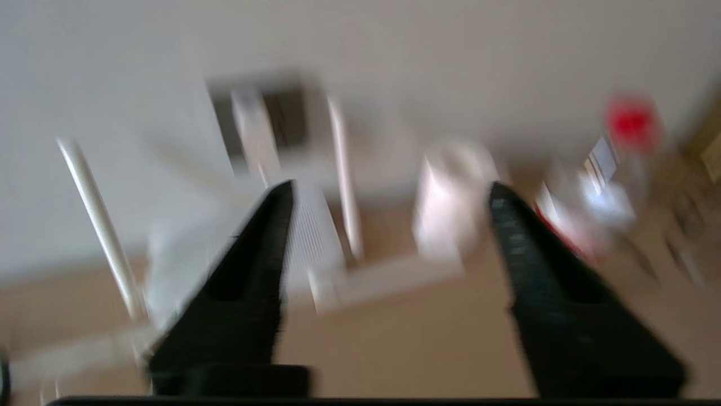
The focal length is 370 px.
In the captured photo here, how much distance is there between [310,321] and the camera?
37.3cm

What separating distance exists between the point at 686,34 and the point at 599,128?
143 mm

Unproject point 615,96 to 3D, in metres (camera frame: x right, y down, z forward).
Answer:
(0.353, -0.152, 0.499)

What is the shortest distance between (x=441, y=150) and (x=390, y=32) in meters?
0.14

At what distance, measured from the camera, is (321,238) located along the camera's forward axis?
1.335 feet

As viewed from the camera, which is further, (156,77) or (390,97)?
(390,97)

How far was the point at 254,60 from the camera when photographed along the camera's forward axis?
34.2cm

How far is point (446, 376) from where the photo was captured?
12.84 inches

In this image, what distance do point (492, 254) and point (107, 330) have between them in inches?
16.49

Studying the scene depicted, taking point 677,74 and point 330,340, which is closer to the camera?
point 330,340

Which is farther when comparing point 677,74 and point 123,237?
point 677,74

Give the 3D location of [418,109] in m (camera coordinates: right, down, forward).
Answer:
(0.069, -0.113, 0.425)

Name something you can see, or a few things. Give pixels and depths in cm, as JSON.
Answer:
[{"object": "socket", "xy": [288, 113], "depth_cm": 38.2}]

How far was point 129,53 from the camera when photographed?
0.31 meters

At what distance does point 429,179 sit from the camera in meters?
0.42

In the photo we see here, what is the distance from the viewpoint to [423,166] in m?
0.48

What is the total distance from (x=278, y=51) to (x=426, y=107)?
0.18 meters

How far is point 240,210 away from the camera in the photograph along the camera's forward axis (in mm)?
438
